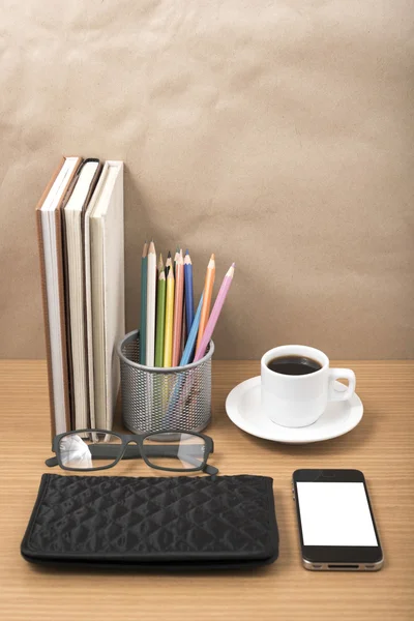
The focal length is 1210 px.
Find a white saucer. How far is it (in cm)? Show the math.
Pixel: (272, 431)
Endpoints: (226, 409), (359, 421)
Apparent span = sqrt((359 - 226)^2 + (421 - 409)^2) = 134 px
Real span ≈ 11.9 cm
Distance = focal length * real span / apparent span = 1210 * 11.9 / 134 = 107.5 cm
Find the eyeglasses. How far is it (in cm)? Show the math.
Pixel: (132, 448)
Endpoints: (52, 448), (213, 450)
Apparent span = sqrt((213 - 52)^2 + (450 - 448)^2) = 161 px
Real span ≈ 13.8 cm
Distance = focal length * real span / apparent span = 1210 * 13.8 / 161 = 103.7 cm
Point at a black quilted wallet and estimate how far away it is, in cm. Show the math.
Pixel: (153, 522)
Endpoints: (29, 522), (275, 522)
Apparent span = 275 - 29 = 246 px
Real span ≈ 19.1 cm
Distance = focal length * real span / apparent span = 1210 * 19.1 / 246 = 93.9 cm
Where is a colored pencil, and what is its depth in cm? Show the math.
Pixel: (151, 305)
Endpoints: (149, 365), (152, 241)
Apparent span = sqrt((152 - 149)^2 + (365 - 241)^2) = 124 px
Real span ≈ 10.8 cm
Distance = focal length * real span / apparent span = 1210 * 10.8 / 124 = 105.4 cm
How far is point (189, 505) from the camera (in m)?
0.954
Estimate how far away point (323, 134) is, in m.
1.098
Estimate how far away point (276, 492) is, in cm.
99.0
